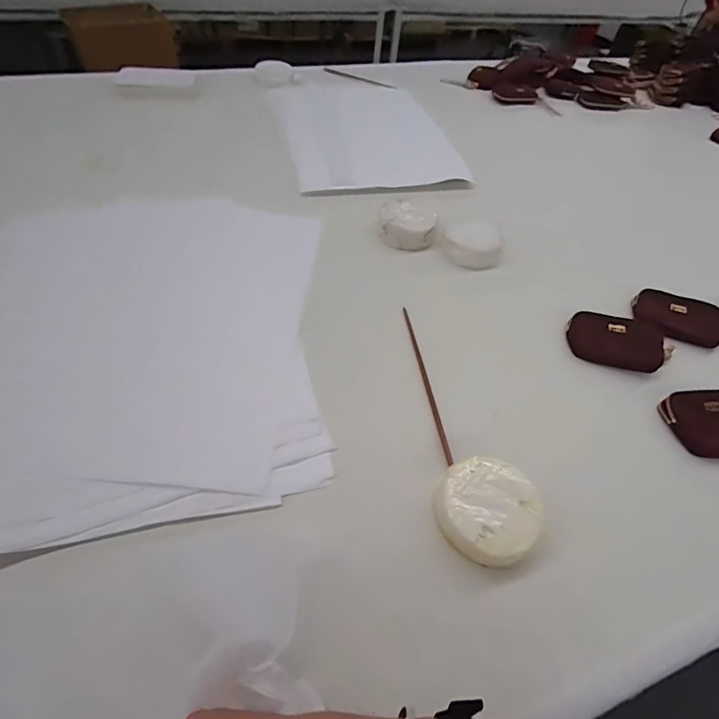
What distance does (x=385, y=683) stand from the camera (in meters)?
0.33

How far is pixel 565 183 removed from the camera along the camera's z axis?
0.88m

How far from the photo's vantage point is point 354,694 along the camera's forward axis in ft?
1.07

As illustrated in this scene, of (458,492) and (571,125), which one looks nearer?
(458,492)

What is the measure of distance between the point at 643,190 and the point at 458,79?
589mm

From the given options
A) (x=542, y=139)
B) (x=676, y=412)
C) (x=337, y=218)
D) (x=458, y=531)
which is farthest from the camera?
(x=542, y=139)

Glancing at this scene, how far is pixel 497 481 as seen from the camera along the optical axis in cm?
40.3

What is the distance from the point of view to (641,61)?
1.31m

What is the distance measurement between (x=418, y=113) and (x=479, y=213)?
0.42 meters

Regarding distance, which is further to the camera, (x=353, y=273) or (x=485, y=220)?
(x=485, y=220)

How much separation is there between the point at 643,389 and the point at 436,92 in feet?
3.09

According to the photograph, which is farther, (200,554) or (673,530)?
(673,530)

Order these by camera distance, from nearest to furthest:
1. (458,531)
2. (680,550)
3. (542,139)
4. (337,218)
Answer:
(458,531)
(680,550)
(337,218)
(542,139)

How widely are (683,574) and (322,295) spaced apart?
499mm

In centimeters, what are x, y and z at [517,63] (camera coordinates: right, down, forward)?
(44.9, -84.3, 118.5)

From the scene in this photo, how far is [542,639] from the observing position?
0.37m

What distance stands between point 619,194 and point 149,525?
1.03m

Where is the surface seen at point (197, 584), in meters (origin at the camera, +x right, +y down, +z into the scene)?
(-0.146, 0.202, 0.374)

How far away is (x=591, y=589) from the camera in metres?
0.41

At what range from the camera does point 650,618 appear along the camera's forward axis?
38.3 cm

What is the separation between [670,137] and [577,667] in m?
1.23

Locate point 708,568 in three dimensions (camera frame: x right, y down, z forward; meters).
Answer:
(0.345, 0.206, 0.411)

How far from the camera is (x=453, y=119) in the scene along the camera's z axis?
0.99 m
